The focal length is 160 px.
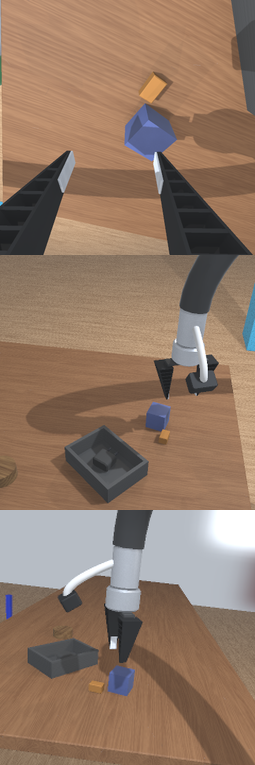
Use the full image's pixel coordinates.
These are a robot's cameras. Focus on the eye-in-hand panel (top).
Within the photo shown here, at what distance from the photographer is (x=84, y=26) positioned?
0.160 metres

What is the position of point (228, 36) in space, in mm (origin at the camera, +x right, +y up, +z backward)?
(106, 95, -165)

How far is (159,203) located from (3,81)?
13.14 inches

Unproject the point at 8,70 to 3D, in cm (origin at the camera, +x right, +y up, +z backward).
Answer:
(-14.1, 6.8, -18.5)

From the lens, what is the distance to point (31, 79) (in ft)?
0.625

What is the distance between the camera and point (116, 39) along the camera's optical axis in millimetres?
167

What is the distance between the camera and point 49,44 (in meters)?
0.170

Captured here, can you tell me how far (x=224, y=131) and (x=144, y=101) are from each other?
0.419 ft

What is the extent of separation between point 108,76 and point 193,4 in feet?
0.360

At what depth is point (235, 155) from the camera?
25.4 cm

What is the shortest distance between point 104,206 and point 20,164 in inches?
7.24

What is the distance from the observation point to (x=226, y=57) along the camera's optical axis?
17.5 cm

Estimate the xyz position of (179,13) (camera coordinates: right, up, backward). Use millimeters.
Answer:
(51, 113, -154)

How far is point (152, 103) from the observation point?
0.207m

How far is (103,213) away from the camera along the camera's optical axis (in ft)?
1.154

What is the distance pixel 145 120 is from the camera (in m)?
0.175
